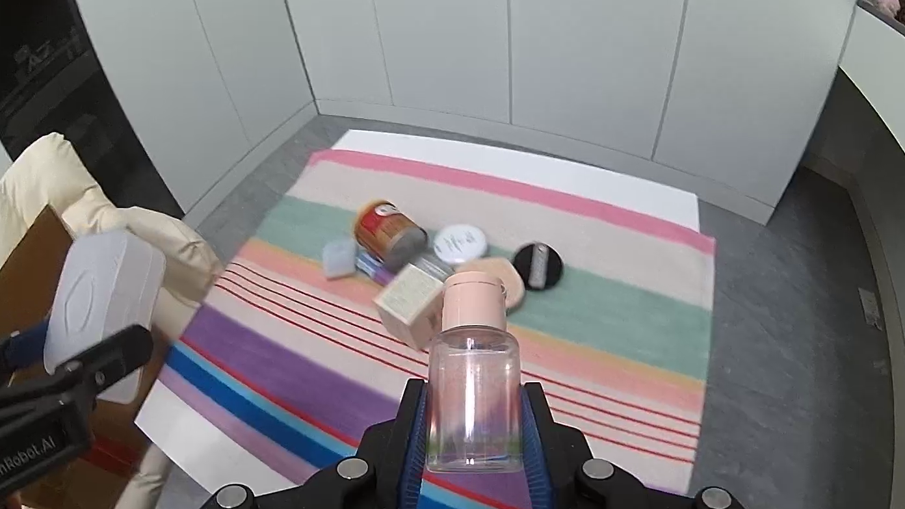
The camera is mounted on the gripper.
Prompt: Which way should the striped cloth at (288, 360) slide to reach the farther side edge of the photo, right or left? Return JSON.
Response: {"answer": "right"}

Prompt: Pushing the striped cloth at (288, 360) leftward: does that bring it nearer the image centre? Return JSON.
Response: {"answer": "no"}

